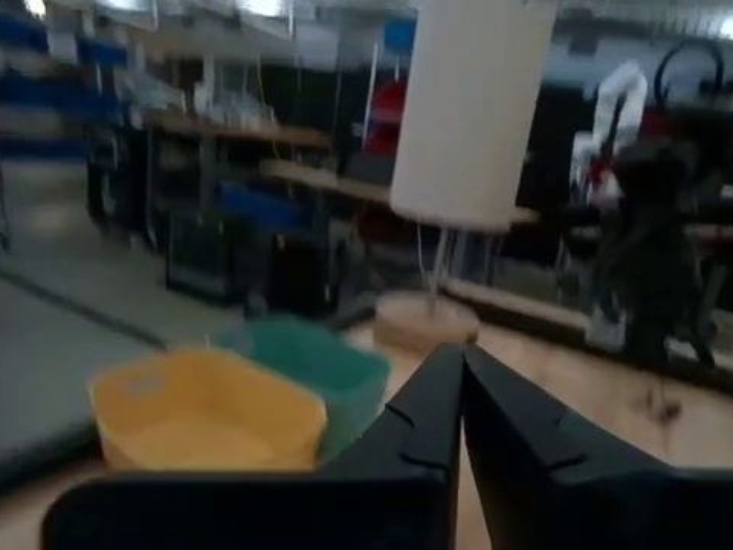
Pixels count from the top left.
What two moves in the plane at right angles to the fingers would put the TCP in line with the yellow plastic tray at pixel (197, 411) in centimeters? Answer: 19.2 cm left, 19.1 cm down
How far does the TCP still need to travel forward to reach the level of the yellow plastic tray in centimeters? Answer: roughly 25.5 cm
